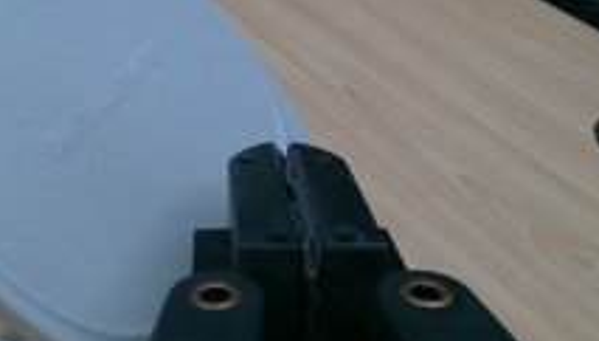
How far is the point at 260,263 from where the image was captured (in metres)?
0.078

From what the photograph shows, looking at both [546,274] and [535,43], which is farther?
[535,43]

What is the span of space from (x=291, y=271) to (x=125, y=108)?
0.135 ft

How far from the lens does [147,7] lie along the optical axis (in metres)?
0.114

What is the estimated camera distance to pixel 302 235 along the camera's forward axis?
0.083 metres

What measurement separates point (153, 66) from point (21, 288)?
0.147 feet

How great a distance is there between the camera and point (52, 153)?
103 mm

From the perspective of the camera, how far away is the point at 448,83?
1.157ft

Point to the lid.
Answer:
(57, 139)

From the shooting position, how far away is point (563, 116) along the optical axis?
351 millimetres

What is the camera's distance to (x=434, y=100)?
0.342 meters

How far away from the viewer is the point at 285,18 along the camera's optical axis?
370 mm

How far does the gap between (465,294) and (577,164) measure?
0.281m

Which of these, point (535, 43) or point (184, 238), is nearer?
point (184, 238)

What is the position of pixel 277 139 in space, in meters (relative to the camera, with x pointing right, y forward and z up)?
(-0.005, 0.138, 0.007)

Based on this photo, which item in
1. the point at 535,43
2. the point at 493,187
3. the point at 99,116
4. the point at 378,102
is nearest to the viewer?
the point at 99,116

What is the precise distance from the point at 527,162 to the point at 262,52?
0.150 m

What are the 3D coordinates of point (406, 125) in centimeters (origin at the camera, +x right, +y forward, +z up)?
(5.4, 32.3, 2.3)
